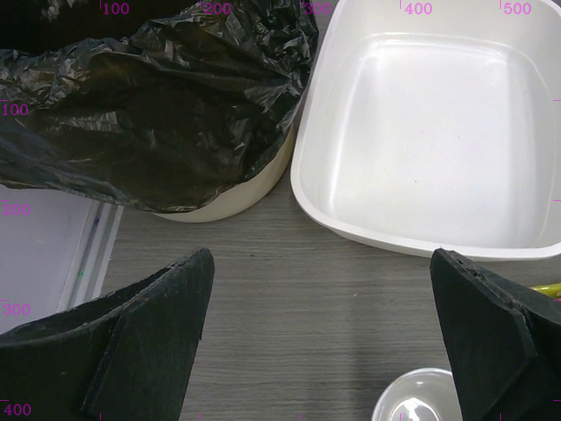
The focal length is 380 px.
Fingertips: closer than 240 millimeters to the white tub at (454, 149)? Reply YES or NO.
NO.

